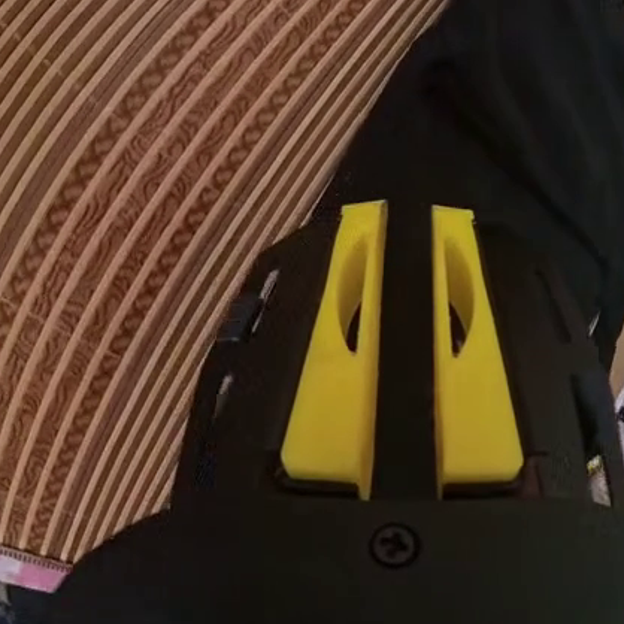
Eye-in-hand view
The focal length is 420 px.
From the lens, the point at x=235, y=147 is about 0.163 meters away.
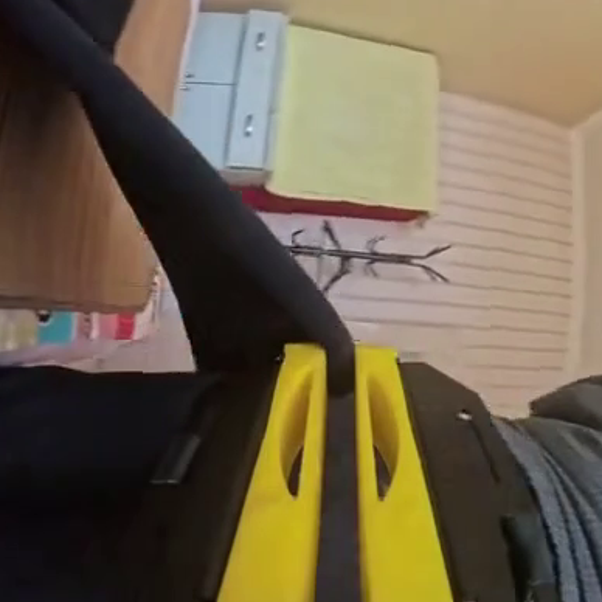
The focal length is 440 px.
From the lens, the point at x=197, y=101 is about 1.833 meters away.
